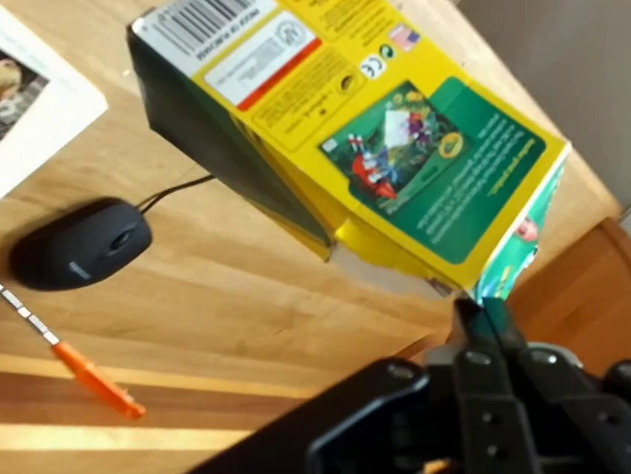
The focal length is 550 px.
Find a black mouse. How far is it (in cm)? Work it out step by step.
Position in the image: (74, 251)
Edge pixels: (63, 215), (96, 282)
Size in pixels = sqrt((96 - 63)^2 + (282 - 215)^2) = 75 px
Physical size ≈ 5.5 cm
Distance = focal length * physical size / size in pixels = 550 * 5.5 / 75 = 40.3 cm
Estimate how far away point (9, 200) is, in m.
0.392
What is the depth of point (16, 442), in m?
0.336
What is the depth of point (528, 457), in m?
0.087
